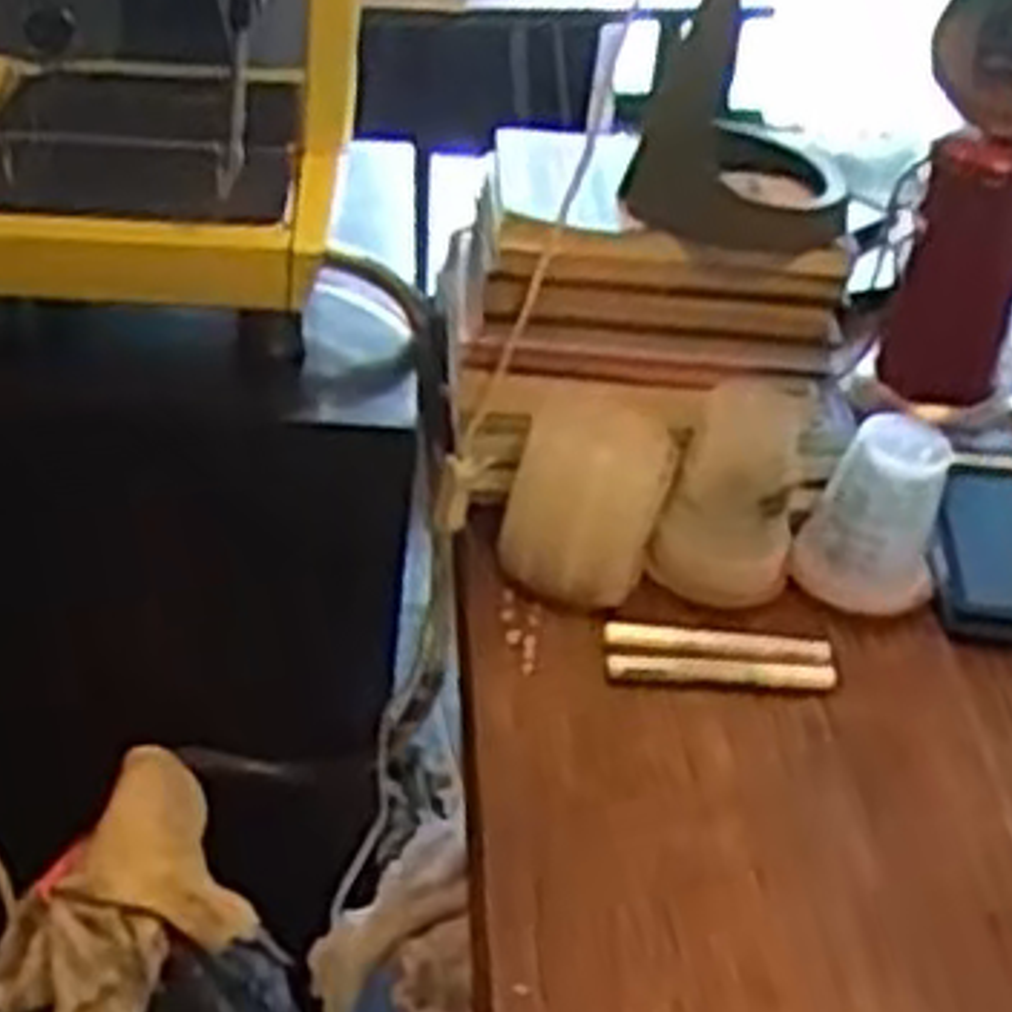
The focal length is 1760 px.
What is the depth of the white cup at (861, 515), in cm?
118.0
